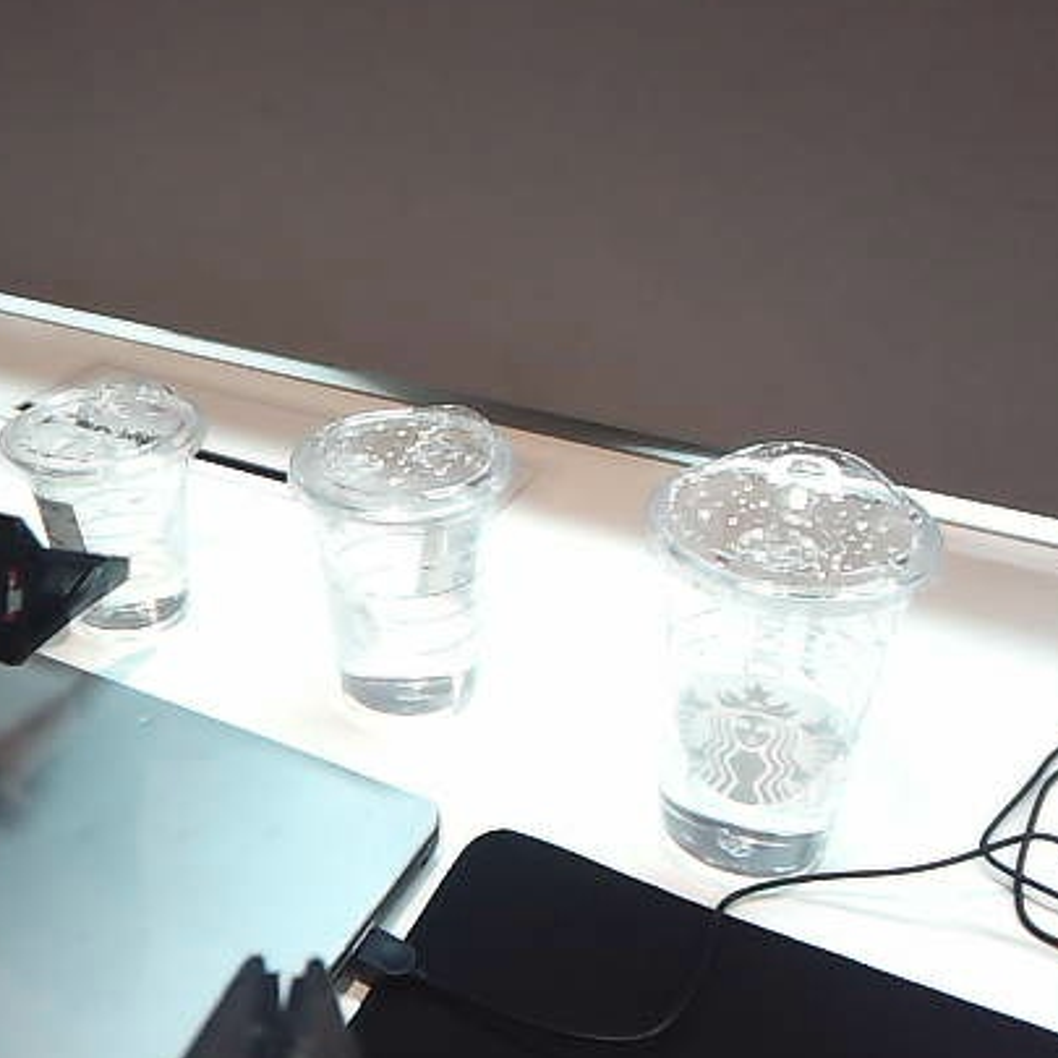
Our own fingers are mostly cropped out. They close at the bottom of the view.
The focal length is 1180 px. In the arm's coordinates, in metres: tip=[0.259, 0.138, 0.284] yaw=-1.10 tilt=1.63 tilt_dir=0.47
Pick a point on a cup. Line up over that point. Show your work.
Cup: pixel (795, 552)
Going straight down, the gripper lands: below the picture
Gap right in the picture ≈ 0.134 m
Gap up in the picture ≈ 0.281 m
Picture right, in the arm's axes = (cos(yaw), sin(yaw)) = (cos(-1.10), sin(-1.10)) = (0.454, -0.891)
Picture up, in the arm's axes = (-sin(yaw), cos(yaw)) = (0.891, 0.454)
Move = gap right * picture right + gap up * picture up = 0.134 * (0.454, -0.891) + 0.281 * (0.891, 0.454) = (0.311, 0.008) m
Target = tip + move = (0.259, 0.138) + (0.311, 0.008) = (0.570, 0.146) m
Distance to move = sqrt(0.311^2 + 0.008^2) = 0.311 m
Lined up already (within 0.02 m)? 0.311 >= 0.02, so no
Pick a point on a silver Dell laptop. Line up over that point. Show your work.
Silver Dell laptop: pixel (11, 884)
Going straight down, the gripper lands: below the picture
Gap right in the picture ≈ -0.139 m
Gap up in the picture ≈ 0.260 m
Picture right, in the arm's axes = (cos(yaw), sin(yaw)) = (cos(-1.10), sin(-1.10)) = (0.454, -0.891)
Picture up, in the arm's axes = (-sin(yaw), cos(yaw)) = (0.891, 0.454)
Move = gap right * picture right + gap up * picture up = -0.139 * (0.454, -0.891) + 0.260 * (0.891, 0.454) = (0.169, 0.242) m
Target = tip + move = (0.259, 0.138) + (0.169, 0.242) = (0.428, 0.380) m
Distance to move = sqrt(0.169^2 + 0.242^2) = 0.295 m
Lined up already (within 0.02 m)? 0.295 >= 0.02, so no
